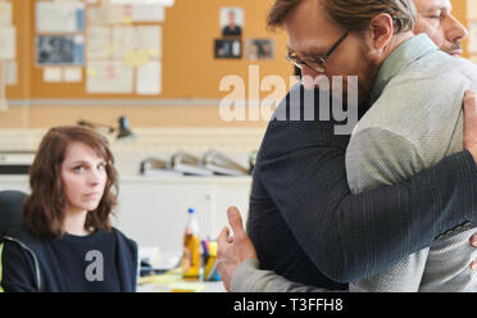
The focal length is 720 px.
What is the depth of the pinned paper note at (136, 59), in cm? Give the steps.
Edge pixels: (124, 58), (148, 58)
True span ≈ 26.6 cm
Span in the image = 148 - 124 = 24 px
Distance from the camera = focal length × true span / span in the image = 720 × 26.6 / 24 = 798.0 cm
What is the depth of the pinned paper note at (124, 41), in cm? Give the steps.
Edge pixels: (123, 26), (123, 57)
True span ≈ 34.0 cm
Span in the image = 57 - 26 = 31 px
Distance from the camera = focal length × true span / span in the image = 720 × 34.0 / 31 = 789.7 cm
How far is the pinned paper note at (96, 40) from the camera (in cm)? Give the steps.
Edge pixels: (98, 26), (98, 57)
True span ≈ 34.2 cm
Span in the image = 57 - 26 = 31 px
Distance from the camera = focal length × true span / span in the image = 720 × 34.2 / 31 = 794.3 cm
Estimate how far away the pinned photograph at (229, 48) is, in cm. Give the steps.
Edge pixels: (213, 48), (242, 48)
True span ≈ 31.5 cm
Span in the image = 242 - 213 = 29 px
Distance from the camera = focal length × true span / span in the image = 720 × 31.5 / 29 = 782.1 cm
